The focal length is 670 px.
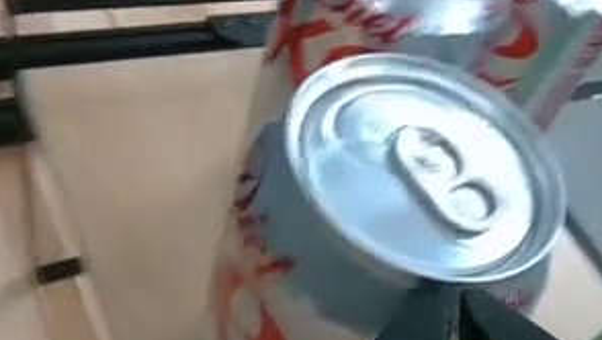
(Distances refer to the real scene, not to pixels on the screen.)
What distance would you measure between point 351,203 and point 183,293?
0.129m

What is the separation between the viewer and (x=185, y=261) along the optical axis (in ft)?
0.776

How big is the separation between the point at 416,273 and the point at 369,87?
0.042 m

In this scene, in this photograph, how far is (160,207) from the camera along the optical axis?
24.8 cm

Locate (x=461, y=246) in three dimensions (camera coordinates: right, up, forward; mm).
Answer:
(28, -13, 112)

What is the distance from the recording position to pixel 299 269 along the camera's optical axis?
11.9 cm

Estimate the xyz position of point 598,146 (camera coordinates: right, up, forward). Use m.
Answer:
(0.909, 0.075, 1.926)

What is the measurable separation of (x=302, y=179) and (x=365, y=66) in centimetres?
3.3

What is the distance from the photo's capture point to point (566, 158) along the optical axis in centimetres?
185.6

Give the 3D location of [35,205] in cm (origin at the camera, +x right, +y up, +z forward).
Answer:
(-15.0, -2.1, 40.8)

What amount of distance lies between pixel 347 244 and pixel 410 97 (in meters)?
0.039

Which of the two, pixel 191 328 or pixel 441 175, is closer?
pixel 441 175

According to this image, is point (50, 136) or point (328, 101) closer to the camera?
point (328, 101)

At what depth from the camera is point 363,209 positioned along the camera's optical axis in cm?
11.3

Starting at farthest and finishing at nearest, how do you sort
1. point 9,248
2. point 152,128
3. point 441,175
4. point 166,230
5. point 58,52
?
point 58,52
point 9,248
point 152,128
point 166,230
point 441,175

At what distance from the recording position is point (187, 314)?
0.224 meters

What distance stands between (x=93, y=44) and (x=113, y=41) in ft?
0.043

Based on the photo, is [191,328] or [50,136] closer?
[191,328]

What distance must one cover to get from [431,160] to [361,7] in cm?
6.5

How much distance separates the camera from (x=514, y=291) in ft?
0.370

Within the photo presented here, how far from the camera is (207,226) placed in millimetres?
247

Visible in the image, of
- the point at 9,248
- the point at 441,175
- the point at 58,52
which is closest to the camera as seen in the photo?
the point at 441,175

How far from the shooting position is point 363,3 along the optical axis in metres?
0.172
